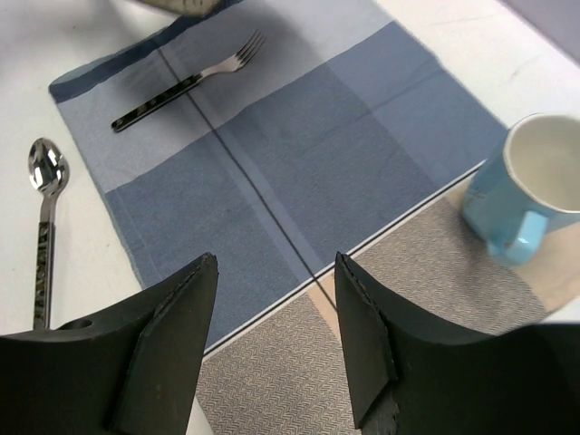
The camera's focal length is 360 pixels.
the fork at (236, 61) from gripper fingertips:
0.37 m
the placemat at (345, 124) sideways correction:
0.07 m right
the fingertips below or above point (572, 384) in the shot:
above
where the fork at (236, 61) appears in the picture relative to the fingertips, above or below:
above
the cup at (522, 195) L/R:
right
